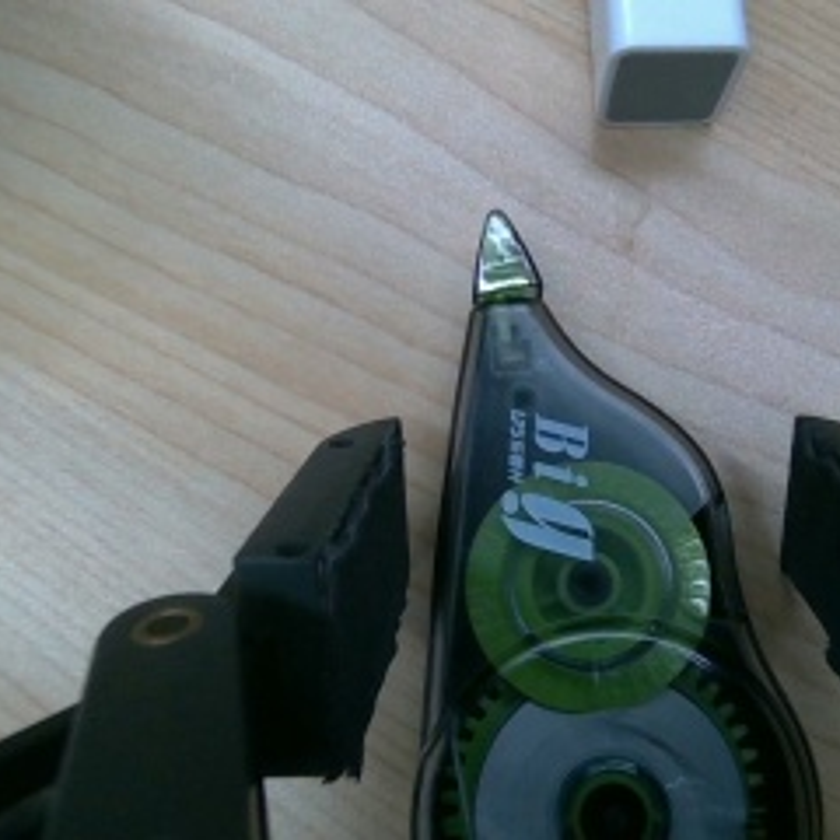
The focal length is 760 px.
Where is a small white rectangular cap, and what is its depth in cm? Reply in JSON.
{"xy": [666, 43], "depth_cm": 10.4}
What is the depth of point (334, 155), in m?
0.120
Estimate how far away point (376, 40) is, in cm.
12.4
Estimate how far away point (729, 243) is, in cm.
12.0
